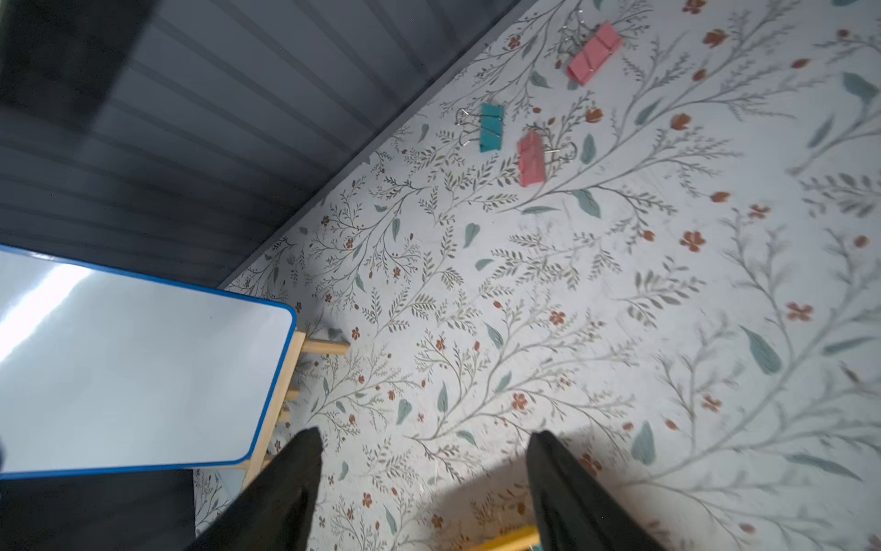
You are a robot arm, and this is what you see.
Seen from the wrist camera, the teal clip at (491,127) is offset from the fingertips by 74 millimeters right.
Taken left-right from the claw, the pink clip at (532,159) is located 113 millimeters right.
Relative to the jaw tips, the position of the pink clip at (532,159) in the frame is higher.
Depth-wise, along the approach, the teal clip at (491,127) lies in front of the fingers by 341 millimeters.
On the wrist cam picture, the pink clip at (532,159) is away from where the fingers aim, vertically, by 37 millimeters up.
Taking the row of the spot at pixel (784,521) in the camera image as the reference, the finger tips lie above it.
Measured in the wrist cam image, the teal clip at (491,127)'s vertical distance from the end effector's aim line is 65 millimeters up.
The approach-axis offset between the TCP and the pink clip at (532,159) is 296 millimeters.
